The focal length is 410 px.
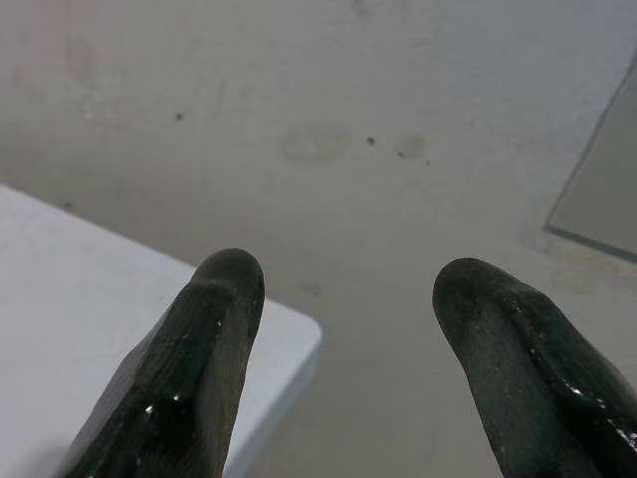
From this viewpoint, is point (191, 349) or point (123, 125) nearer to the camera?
point (191, 349)

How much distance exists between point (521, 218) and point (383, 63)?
0.20m

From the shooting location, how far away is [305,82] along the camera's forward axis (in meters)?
0.42

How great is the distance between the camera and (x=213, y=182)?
50.0 cm

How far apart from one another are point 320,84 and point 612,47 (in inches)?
9.90

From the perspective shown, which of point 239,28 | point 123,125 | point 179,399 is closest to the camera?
point 179,399

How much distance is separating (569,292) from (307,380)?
269mm

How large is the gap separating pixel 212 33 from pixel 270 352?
35.4cm

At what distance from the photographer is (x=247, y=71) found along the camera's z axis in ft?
1.46

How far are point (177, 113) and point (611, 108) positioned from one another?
447 millimetres

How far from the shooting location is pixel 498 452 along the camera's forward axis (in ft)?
0.24

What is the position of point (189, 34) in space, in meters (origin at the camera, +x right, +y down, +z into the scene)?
(-0.150, -0.233, 0.460)

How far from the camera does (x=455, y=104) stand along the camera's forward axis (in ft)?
1.23

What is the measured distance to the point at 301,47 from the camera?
41.4 centimetres

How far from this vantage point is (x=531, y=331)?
67 mm

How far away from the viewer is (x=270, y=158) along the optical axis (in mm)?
462

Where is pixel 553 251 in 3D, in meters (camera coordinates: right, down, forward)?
(0.219, 0.012, 0.381)

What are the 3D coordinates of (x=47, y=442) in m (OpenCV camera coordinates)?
(-0.133, 0.099, 0.196)

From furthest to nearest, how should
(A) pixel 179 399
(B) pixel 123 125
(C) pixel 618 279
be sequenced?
(B) pixel 123 125, (C) pixel 618 279, (A) pixel 179 399

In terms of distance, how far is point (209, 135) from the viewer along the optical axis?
484mm

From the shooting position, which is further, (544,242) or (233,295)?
(544,242)

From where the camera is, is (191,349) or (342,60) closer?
(191,349)

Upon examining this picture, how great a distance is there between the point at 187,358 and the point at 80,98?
0.63 meters
